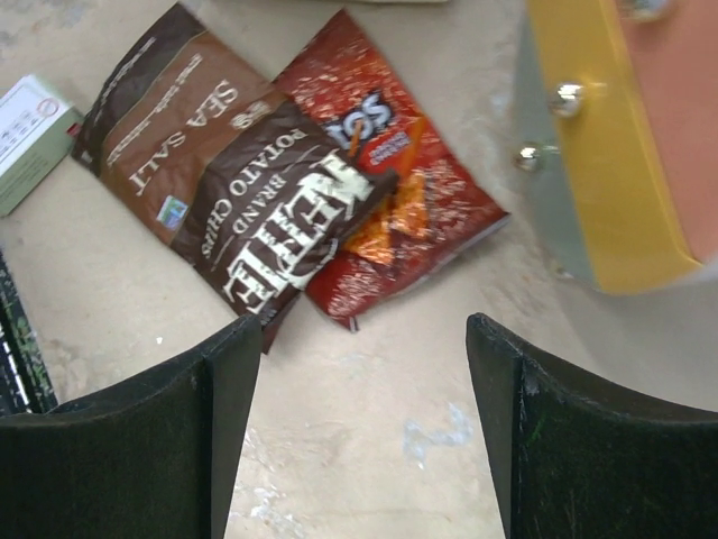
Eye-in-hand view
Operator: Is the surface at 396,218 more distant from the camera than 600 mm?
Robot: Nope.
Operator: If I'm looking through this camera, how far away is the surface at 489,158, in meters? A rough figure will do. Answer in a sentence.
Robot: The surface at 489,158 lies at roughly 0.39 m from the camera.
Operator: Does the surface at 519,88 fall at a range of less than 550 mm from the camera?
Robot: Yep.
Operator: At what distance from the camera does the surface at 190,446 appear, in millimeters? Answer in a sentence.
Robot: In this image, the depth of the surface at 190,446 is roughly 90 mm.
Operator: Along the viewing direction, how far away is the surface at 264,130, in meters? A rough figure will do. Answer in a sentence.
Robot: The camera sees the surface at 264,130 at a depth of 0.35 m.
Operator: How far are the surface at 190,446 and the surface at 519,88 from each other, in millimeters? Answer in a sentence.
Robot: In the real scene, the surface at 190,446 and the surface at 519,88 are separated by 354 mm, point to point.
